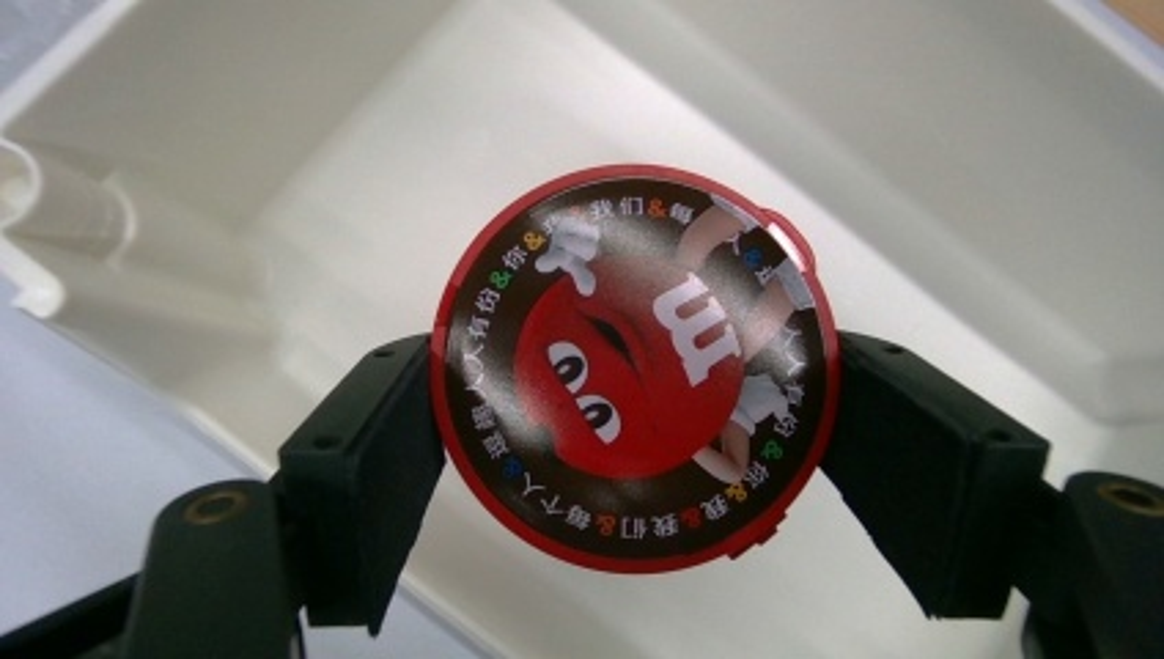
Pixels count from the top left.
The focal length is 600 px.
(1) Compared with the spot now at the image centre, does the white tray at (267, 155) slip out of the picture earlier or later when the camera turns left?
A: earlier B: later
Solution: B
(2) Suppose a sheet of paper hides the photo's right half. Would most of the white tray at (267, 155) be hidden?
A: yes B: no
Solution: B
